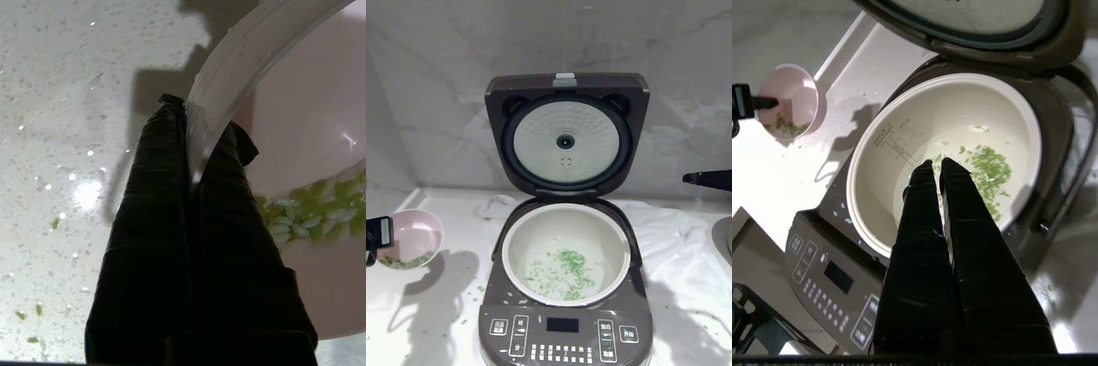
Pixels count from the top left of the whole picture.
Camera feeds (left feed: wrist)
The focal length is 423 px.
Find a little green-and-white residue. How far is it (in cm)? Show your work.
Pixel: (329, 209)
Edges: (325, 178), (345, 237)
Apparent size = √((345 − 325)² + (237 − 178)²) = 62 px
Physical size ≈ 2.5 cm
Distance = focal length × physical size / apparent size = 423 × 2.5 / 62 = 17.1 cm
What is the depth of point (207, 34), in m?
0.315
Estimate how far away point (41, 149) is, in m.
0.314
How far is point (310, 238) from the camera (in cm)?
17.2
